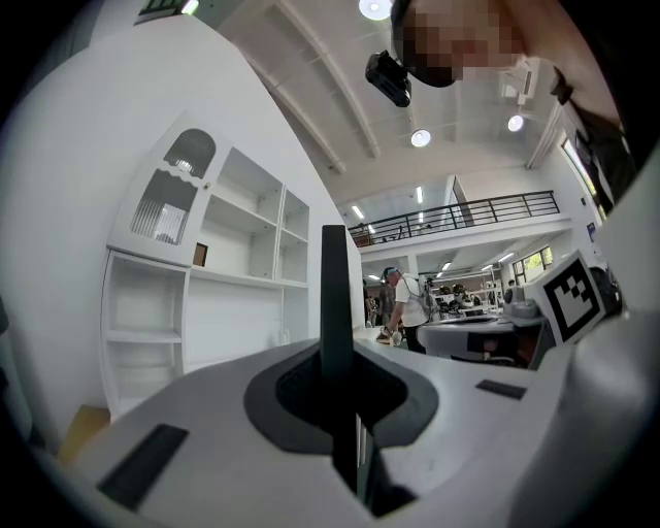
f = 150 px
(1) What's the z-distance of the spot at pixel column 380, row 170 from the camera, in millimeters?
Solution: 4703 millimeters
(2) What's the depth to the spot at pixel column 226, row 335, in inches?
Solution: 28.2 inches
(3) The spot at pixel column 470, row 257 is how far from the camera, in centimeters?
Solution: 400.6 centimeters
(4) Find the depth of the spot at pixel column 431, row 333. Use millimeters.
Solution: 144 millimeters
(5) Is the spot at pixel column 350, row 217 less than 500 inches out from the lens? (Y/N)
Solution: Y
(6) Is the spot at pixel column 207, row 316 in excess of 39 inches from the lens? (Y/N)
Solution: N
